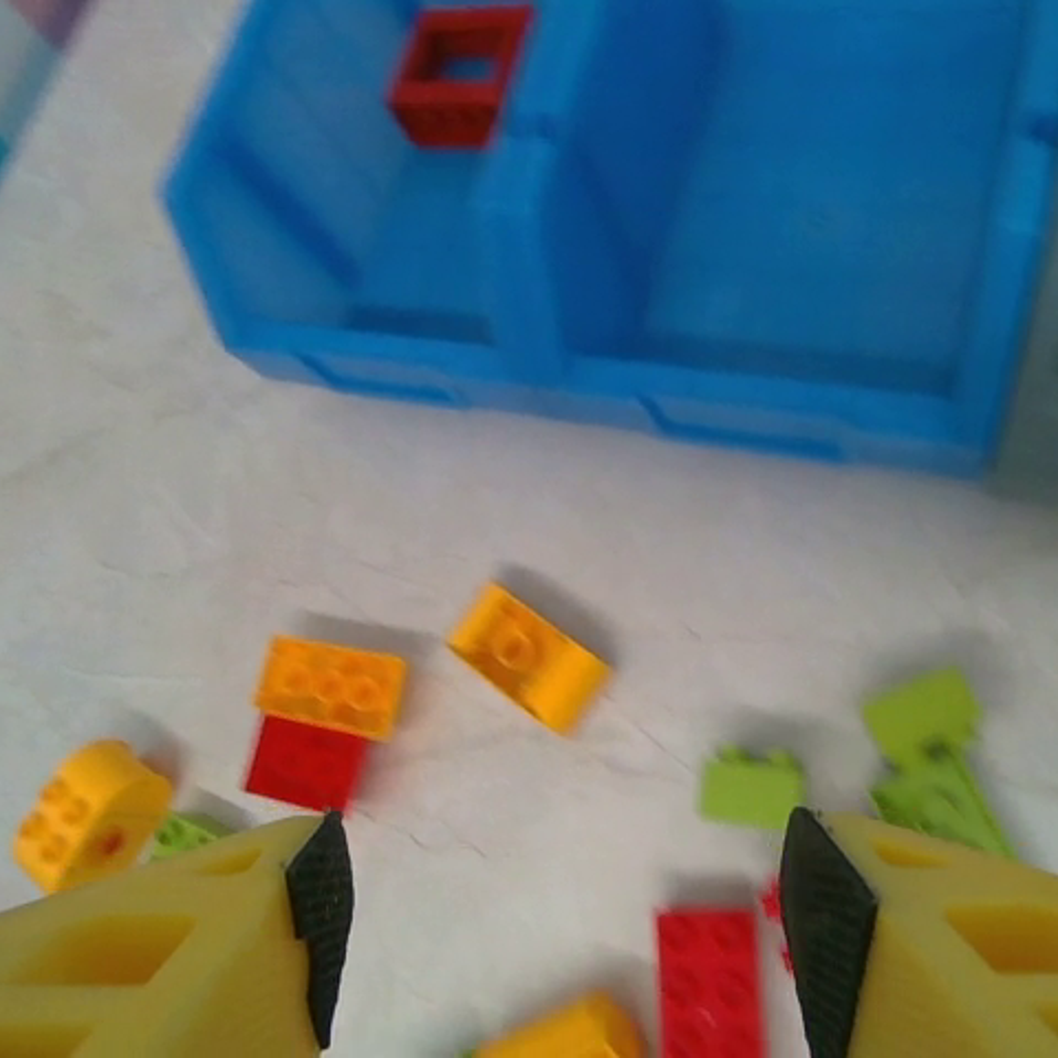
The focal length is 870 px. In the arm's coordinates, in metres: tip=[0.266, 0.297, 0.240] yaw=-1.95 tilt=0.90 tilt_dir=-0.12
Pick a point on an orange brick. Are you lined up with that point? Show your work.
Orange brick: pixel (530, 655)
Where the gripper would land, going straight down: (774, 879)
Gap right in the picture: about -0.077 m
Gap up in the picture: about 0.078 m
Picture right, in the arm's axes = (cos(yaw), sin(yaw)) = (cos(-1.95), sin(-1.95)) = (-0.370, -0.929)
Picture up, in the arm's axes = (-sin(yaw), cos(yaw)) = (0.929, -0.370)
Move = gap right * picture right + gap up * picture up = -0.077 * (-0.370, -0.929) + 0.078 * (0.929, -0.370) = (0.101, 0.043) m
Target = tip + move = (0.266, 0.297) + (0.101, 0.043) = (0.367, 0.340) m
Distance to move = sqrt(0.101^2 + 0.043^2) = 0.110 m
Lined up (within 0.02 m)? 0.110 >= 0.02, so no
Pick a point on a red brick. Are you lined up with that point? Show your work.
Red brick: pixel (710, 977)
Where the gripper would land, going straight down: (774, 879)
Gap right in the picture: about -0.021 m
Gap up in the picture: about -0.029 m
Picture right, in the arm's axes = (cos(yaw), sin(yaw)) = (cos(-1.95), sin(-1.95)) = (-0.370, -0.929)
Picture up, in the arm's axes = (-sin(yaw), cos(yaw)) = (0.929, -0.370)
Move = gap right * picture right + gap up * picture up = -0.021 * (-0.370, -0.929) + (-0.029) * (0.929, -0.370) = (-0.019, 0.030) m
Target = tip + move = (0.266, 0.297) + (-0.019, 0.030) = (0.247, 0.327) m
Distance to move = sqrt((-0.019)^2 + 0.030^2) = 0.036 m
Lined up (within 0.02 m)? 0.036 >= 0.02, so no
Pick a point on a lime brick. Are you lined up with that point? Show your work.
Lime brick: pixel (754, 785)
Where the gripper would land, going straight down: (774, 879)
Gap right in the picture: about 0.000 m
Gap up in the picture: about 0.027 m
Picture right, in the arm's axes = (cos(yaw), sin(yaw)) = (cos(-1.95), sin(-1.95)) = (-0.370, -0.929)
Picture up, in the arm's axes = (-sin(yaw), cos(yaw)) = (0.929, -0.370)
Move = gap right * picture right + gap up * picture up = 0.000 * (-0.370, -0.929) + 0.027 * (0.929, -0.370) = (0.025, -0.010) m
Target = tip + move = (0.266, 0.297) + (0.025, -0.010) = (0.291, 0.287) m
Distance to move = sqrt(0.025^2 + (-0.010)^2) = 0.027 m
Lined up (within 0.02 m)? 0.027 >= 0.02, so no
